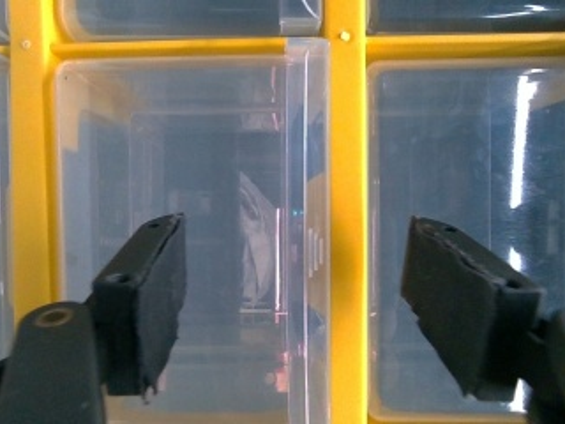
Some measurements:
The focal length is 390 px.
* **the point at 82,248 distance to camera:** 11.6 cm
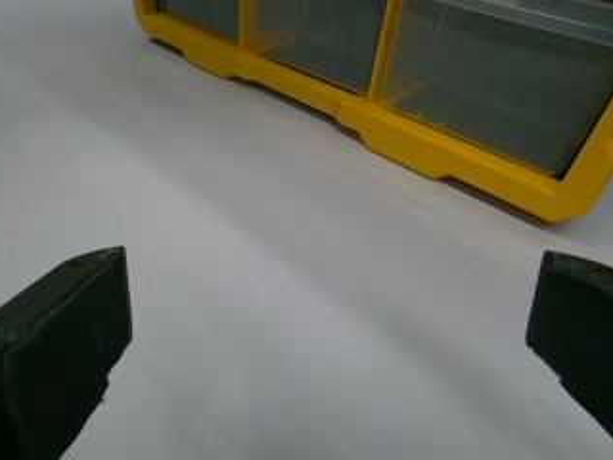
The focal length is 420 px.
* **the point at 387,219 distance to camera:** 22.5 cm
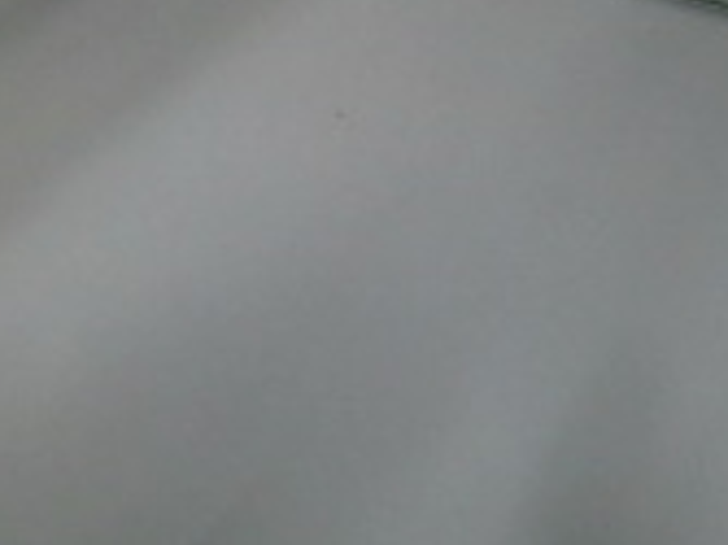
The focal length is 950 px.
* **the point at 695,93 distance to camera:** 20.0 cm
